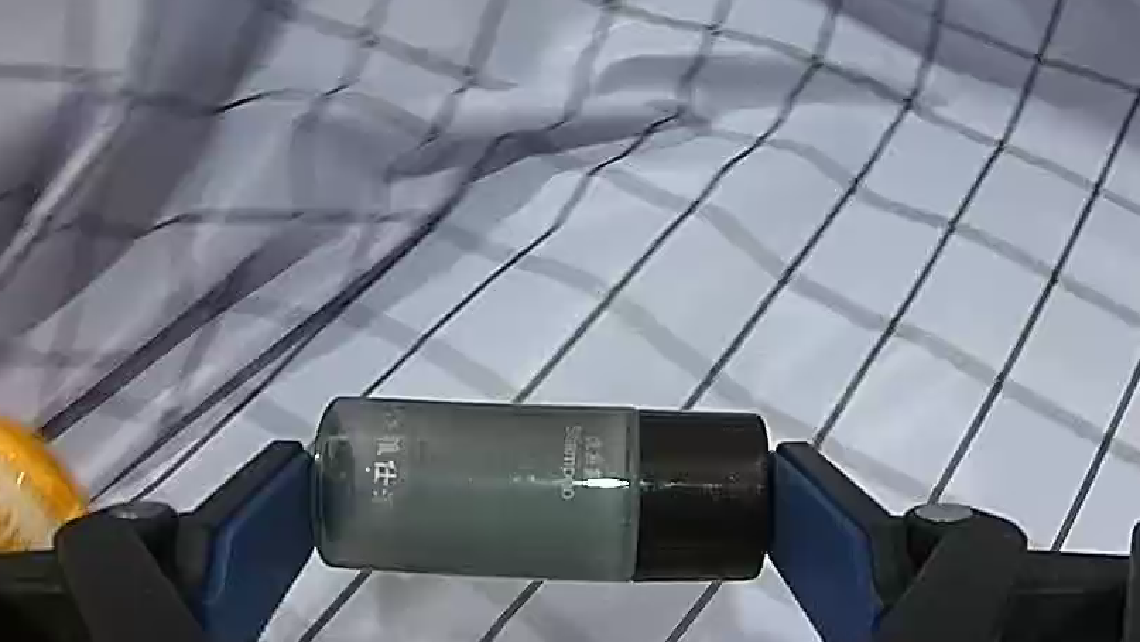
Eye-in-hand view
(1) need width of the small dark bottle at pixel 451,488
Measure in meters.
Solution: 0.021 m.
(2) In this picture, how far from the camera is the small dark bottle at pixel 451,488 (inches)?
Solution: 5.0 in.
